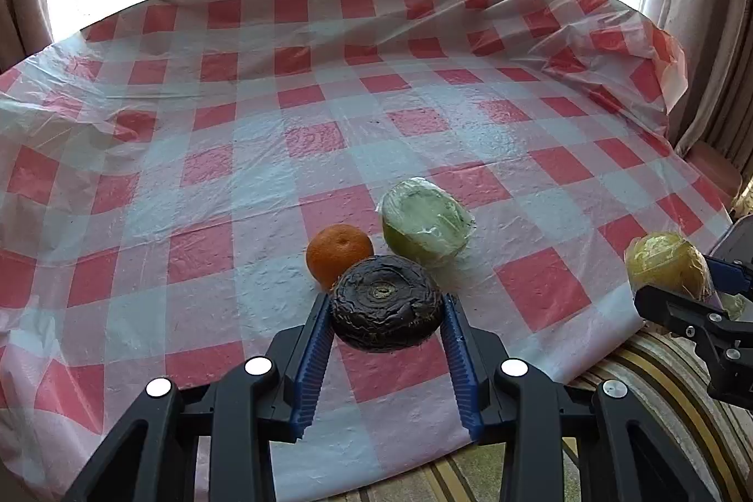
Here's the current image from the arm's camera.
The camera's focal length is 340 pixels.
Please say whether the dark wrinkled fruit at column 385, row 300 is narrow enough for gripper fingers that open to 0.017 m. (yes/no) No
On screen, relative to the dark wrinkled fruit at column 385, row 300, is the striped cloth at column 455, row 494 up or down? down
